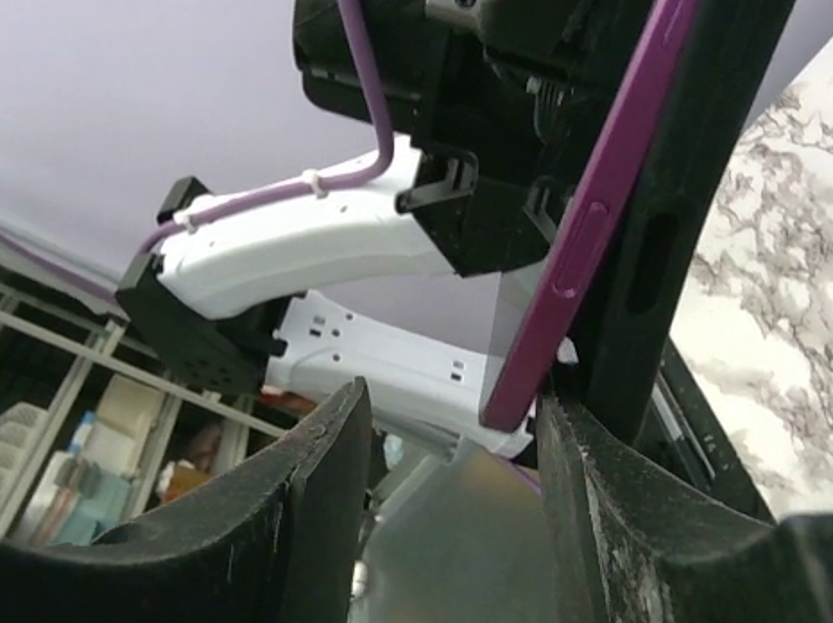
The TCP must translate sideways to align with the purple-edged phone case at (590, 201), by 0.02 m right.
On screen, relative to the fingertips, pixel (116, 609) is lower.
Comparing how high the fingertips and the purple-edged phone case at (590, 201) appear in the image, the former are lower.
